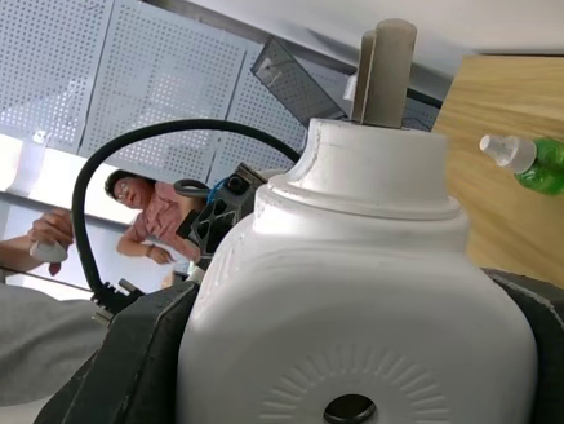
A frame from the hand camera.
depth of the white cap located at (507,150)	0.41 m
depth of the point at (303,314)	0.07 m
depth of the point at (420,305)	0.07 m
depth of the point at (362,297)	0.07 m
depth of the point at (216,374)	0.07 m
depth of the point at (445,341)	0.07 m
